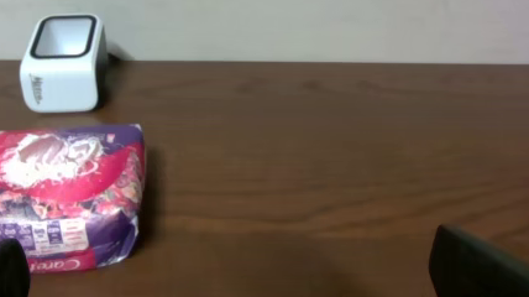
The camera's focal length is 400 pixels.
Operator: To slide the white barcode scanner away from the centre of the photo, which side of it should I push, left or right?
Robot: Right.
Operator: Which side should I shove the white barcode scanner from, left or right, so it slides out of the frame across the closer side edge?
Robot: Right.
